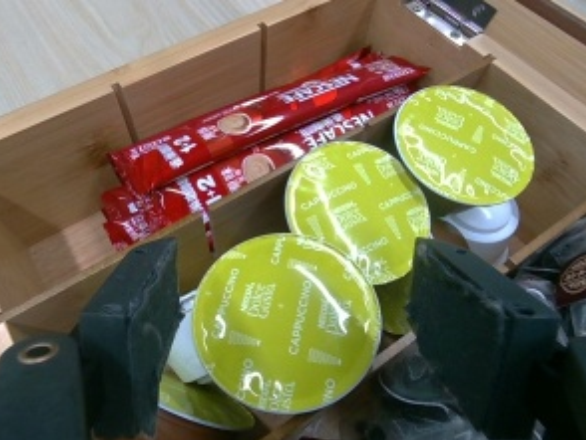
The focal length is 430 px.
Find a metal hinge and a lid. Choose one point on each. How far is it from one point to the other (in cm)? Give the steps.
Metal hinge: at (449, 22), depth ~ 19.5 cm
Lid: at (288, 309), depth ~ 12.0 cm
Difference across the image ~ 14.1 cm
Depth difference = 19.5 - 12.0 = 7.5 cm
Straight-line distance = sqrt(difference across the image**2 + depth difference**2) = sqrt(14.1**2 + 7.5**2) = 16.0 cm
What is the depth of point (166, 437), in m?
0.125
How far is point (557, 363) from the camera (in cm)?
6.4
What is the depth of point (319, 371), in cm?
11.2
